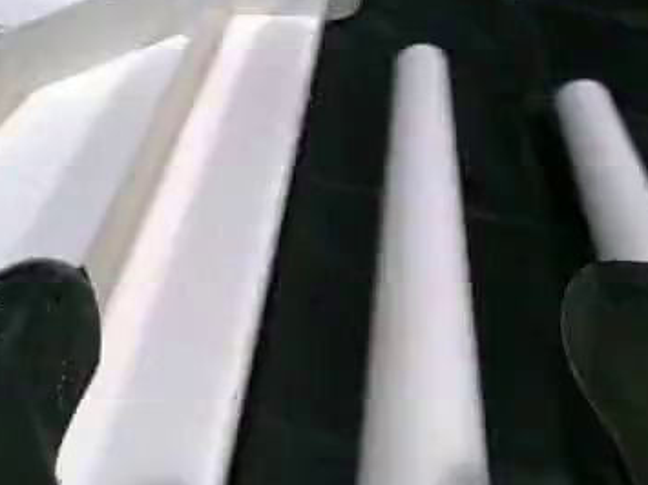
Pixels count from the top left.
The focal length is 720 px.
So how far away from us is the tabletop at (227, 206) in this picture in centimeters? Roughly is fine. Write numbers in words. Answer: twenty-seven centimetres
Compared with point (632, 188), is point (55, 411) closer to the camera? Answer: yes
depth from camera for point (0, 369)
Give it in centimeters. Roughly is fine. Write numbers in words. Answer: seven centimetres
